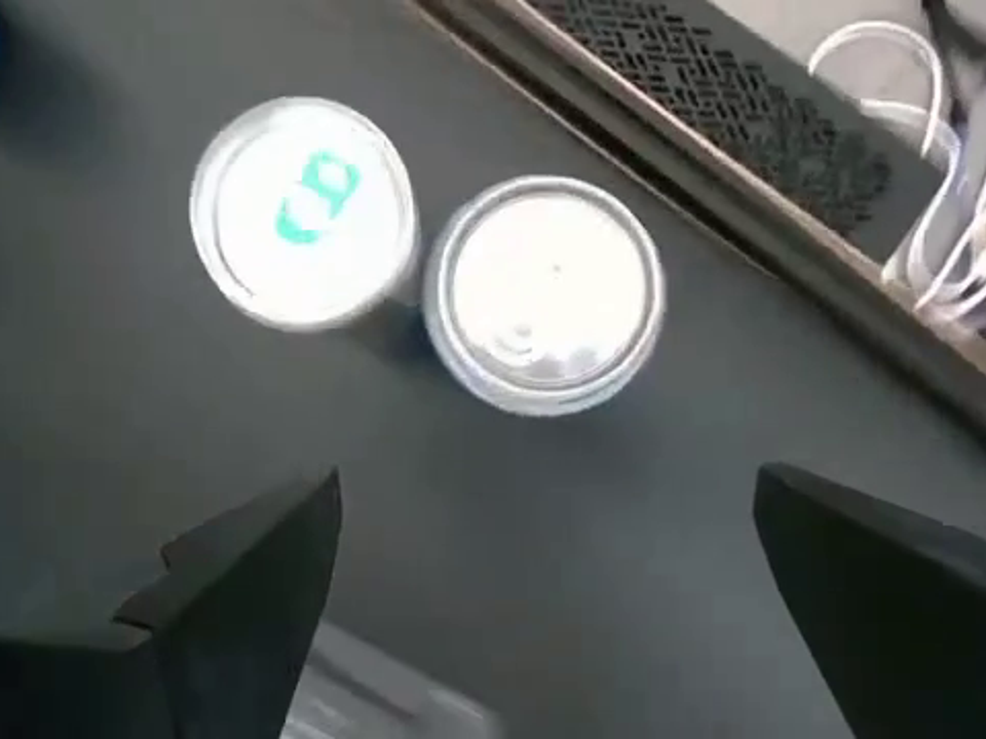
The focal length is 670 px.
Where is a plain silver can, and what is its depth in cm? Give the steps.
Position in the image: (543, 294)
Opposite edges: (422, 295), (664, 295)
Size in the image = 664 − 422 = 242 px
Physical size ≈ 6.3 cm
Depth = focal length × physical size ÷ size in the image = 670 × 6.3 ÷ 242 = 17.4 cm
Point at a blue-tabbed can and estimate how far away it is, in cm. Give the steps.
Position in the image: (302, 216)
Opposite edges: (245, 115), (363, 312)
Size in the image = √((363 − 245)² + (312 − 115)²) = 230 px
Physical size ≈ 5.6 cm
Depth = focal length × physical size ÷ size in the image = 670 × 5.6 ÷ 230 = 16.3 cm
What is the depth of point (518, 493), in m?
0.292
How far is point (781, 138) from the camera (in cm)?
57.1
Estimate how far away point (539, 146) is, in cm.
29.7
